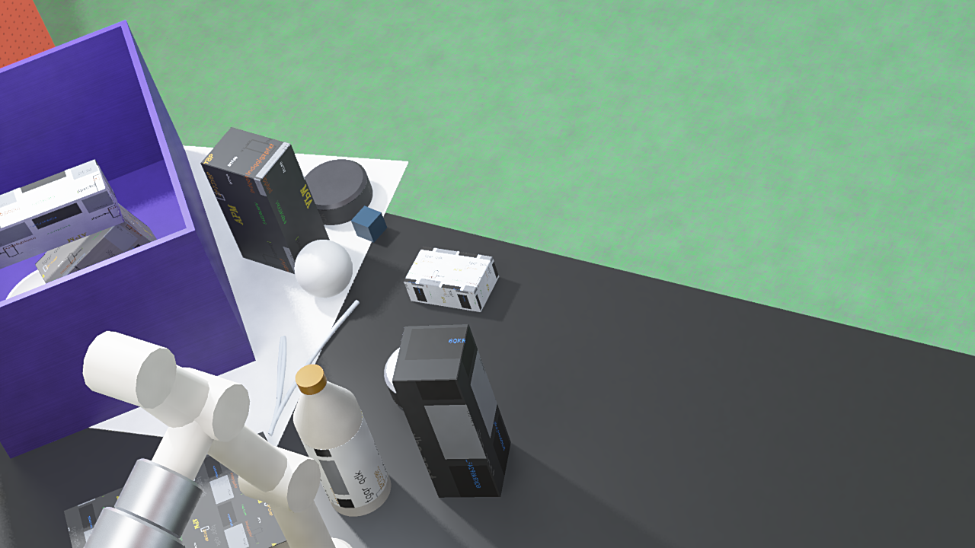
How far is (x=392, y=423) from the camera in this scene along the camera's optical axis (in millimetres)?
2536

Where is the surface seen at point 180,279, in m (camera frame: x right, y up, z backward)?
(-0.336, -0.006, -2.532)

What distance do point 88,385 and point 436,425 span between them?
443 millimetres

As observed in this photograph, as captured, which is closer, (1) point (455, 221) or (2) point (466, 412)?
(2) point (466, 412)

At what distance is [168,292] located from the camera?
253.9cm

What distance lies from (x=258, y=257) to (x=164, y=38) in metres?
1.83

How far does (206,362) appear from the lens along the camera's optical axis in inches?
103.36

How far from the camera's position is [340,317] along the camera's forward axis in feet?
8.74

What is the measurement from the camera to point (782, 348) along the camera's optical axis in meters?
2.48

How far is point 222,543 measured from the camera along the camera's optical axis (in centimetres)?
244.7

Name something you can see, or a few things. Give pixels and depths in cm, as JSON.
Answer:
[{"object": "cube", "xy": [369, 224], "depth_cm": 271.8}, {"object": "ball", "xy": [324, 269], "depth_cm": 264.1}]

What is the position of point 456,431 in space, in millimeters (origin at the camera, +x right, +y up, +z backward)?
(-31, -161, -2357)

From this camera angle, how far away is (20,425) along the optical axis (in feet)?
8.54

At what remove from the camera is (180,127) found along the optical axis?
429.3 centimetres

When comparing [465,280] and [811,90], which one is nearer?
[465,280]

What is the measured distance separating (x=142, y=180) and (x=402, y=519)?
68.7cm

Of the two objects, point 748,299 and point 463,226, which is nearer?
point 748,299

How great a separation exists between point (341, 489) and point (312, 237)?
405 millimetres
